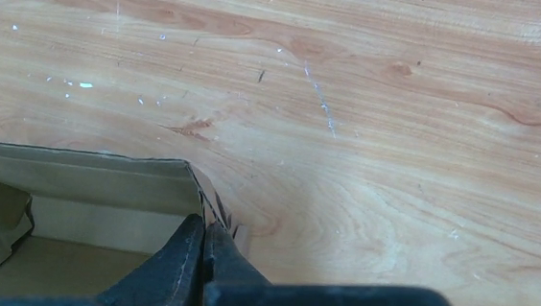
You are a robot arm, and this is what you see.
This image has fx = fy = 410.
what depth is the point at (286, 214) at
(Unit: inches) Depth: 8.2 in.
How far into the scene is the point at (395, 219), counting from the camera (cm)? 20.3 cm or so.
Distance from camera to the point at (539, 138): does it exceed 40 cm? no
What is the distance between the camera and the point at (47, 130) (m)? It's about 0.233 m away.
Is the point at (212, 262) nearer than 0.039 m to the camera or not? no
